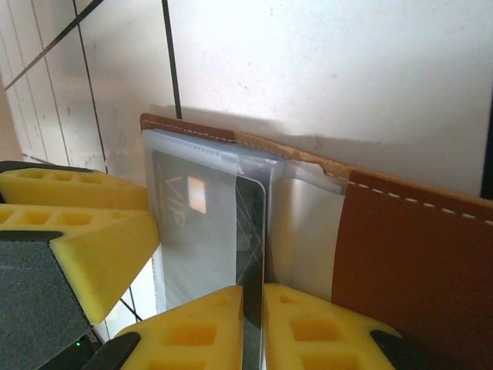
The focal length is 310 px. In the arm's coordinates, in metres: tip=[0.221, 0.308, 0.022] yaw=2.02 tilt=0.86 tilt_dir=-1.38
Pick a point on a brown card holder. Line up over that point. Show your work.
Brown card holder: at (413, 265)
Going straight down, the gripper lands at: (253, 300)
Error right in the picture ≈ 0.041 m
Error up in the picture ≈ 0.027 m
Picture right, in the arm's axes = (cos(yaw), sin(yaw)) = (cos(2.02), sin(2.02)) = (-0.434, 0.901)
Picture up, in the arm's axes = (-sin(yaw), cos(yaw)) = (-0.901, -0.434)
Move = error right · picture right + error up · picture up = 0.041 · (-0.434, 0.901) + 0.027 · (-0.901, -0.434) = (-0.042, 0.025) m
New position = tip + move = (0.221, 0.308) + (-0.042, 0.025) = (0.179, 0.333) m
Length of the move = √((-0.042)² + 0.025²) = 0.049 m
Lined up to begin with (within 0.02 m)? 0.049 ≥ 0.02, so no
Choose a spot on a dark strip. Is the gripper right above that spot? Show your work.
Dark strip: at (173, 76)
Going straight down, the gripper lands at: (253, 300)
Error right in the picture ≈ -0.051 m
Error up in the picture ≈ 0.069 m
Picture right, in the arm's axes = (cos(yaw), sin(yaw)) = (cos(2.02), sin(2.02)) = (-0.434, 0.901)
Picture up, in the arm's axes = (-sin(yaw), cos(yaw)) = (-0.901, -0.434)
Move = error right · picture right + error up · picture up = -0.051 · (-0.434, 0.901) + 0.069 · (-0.901, -0.434) = (-0.040, -0.076) m
New position = tip + move = (0.221, 0.308) + (-0.040, -0.076) = (0.181, 0.232) m
Length of the move = √((-0.040)² + (-0.076)²) = 0.086 m
Lined up (within 0.02 m)? 0.086 ≥ 0.02, so no
